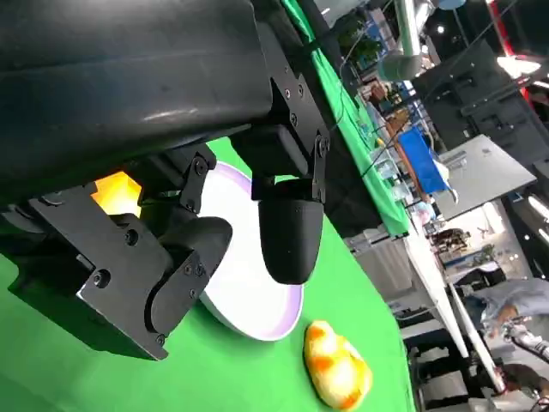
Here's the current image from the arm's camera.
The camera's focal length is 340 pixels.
- distance the plate at [258, 293] to pixel [149, 383]: 16.0 cm
- range to pixel [33, 367]: 17.1 cm
- which nearer pixel [411, 293] vs the plate at [258, 293]: the plate at [258, 293]
- pixel [149, 383] camera distance: 21.8 cm
- depth to pixel [294, 66]: 96.9 cm
- pixel [477, 87] distance from lens: 230.2 cm
- depth offset pixel [388, 209] relative to pixel [286, 52]: 15.7 cm
